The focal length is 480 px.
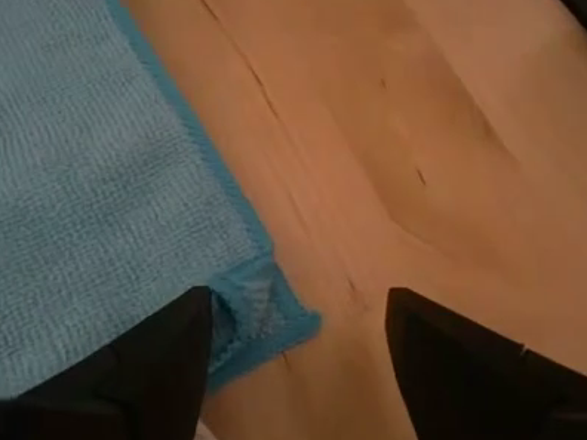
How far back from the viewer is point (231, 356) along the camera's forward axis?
0.114m

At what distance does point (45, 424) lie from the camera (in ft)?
0.122

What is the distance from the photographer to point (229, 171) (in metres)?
0.133

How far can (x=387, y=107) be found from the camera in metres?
0.150

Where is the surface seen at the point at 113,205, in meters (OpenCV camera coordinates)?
(-0.048, -0.004, 0.126)

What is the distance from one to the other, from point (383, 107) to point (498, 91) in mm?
39

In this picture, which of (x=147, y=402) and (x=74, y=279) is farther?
(x=74, y=279)

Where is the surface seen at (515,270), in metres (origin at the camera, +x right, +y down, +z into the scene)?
(0.059, 0.014, 0.132)

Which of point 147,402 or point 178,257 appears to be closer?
point 147,402

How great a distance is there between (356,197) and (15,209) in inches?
3.61

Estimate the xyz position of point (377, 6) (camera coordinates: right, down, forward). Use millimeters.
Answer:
(28, -73, 167)

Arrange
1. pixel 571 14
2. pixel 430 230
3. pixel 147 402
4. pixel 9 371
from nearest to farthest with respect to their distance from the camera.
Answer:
1. pixel 147 402
2. pixel 9 371
3. pixel 430 230
4. pixel 571 14

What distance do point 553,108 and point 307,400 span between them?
11.9 centimetres

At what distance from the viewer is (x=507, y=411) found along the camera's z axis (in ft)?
0.214

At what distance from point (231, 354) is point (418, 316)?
0.047m

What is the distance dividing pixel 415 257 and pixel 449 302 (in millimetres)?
15

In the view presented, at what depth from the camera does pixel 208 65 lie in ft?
0.491

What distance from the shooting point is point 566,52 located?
16.7 centimetres

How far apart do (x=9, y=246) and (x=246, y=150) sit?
2.67 inches

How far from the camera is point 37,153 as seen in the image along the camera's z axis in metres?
0.128

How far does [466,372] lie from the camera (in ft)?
0.244

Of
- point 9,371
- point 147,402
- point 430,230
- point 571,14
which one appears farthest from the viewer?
point 571,14

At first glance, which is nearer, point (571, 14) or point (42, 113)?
point (42, 113)
